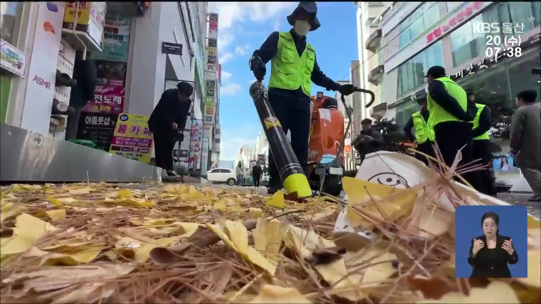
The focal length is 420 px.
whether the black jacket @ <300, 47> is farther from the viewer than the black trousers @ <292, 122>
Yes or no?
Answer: No.
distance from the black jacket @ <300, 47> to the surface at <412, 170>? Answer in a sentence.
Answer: The distance from the black jacket @ <300, 47> to the surface at <412, 170> is 1.9 meters.
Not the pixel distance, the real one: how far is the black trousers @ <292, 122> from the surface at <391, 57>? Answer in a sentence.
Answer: The segment joining the black trousers @ <292, 122> and the surface at <391, 57> has a length of 1.9 meters.
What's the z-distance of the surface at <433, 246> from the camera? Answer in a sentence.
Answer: From the lens, the surface at <433, 246> is about 1.5 meters away.
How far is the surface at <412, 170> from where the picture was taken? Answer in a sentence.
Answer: Seen from the camera, the surface at <412, 170> lies at a depth of 1.7 meters.
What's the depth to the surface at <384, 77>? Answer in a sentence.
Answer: Judging by eye, the surface at <384, 77> is 2.2 meters from the camera.
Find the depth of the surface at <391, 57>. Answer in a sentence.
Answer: From the lens, the surface at <391, 57> is about 2.1 meters away.
